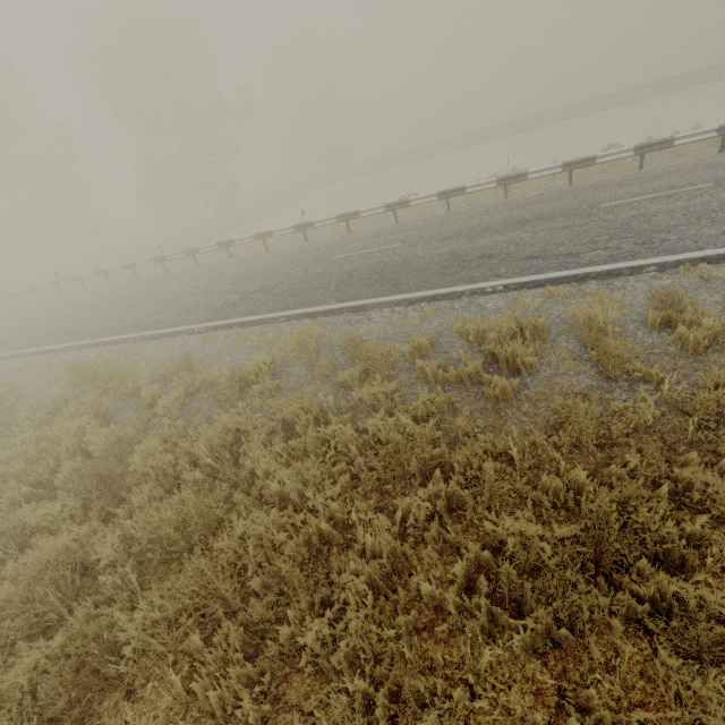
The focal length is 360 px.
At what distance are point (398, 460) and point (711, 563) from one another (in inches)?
104

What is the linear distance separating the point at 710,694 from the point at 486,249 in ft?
26.9

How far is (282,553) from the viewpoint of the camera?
3834 millimetres

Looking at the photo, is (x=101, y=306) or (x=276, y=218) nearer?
(x=101, y=306)

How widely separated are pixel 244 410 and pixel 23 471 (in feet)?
12.0

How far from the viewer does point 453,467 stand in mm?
3969

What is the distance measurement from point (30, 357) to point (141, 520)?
37.8 feet

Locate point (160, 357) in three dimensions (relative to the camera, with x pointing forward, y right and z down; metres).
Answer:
(8.99, -5.02, -0.13)

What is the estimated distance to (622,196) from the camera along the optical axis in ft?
30.5

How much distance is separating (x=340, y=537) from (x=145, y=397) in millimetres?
5102

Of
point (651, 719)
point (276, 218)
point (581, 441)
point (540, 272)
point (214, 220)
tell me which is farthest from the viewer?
point (214, 220)

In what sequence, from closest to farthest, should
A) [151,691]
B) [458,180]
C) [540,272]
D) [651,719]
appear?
[651,719], [151,691], [540,272], [458,180]

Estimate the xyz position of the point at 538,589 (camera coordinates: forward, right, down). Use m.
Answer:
(2.96, 1.44, 1.86)

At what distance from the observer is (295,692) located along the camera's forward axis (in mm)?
2805

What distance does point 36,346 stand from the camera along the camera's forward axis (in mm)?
12391

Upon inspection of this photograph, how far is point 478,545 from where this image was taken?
314 cm

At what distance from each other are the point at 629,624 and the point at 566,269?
235 inches

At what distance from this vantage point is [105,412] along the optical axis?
7.04m

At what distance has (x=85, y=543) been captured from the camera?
14.0ft

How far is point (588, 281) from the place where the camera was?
6.54 metres

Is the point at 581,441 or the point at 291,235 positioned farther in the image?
the point at 291,235
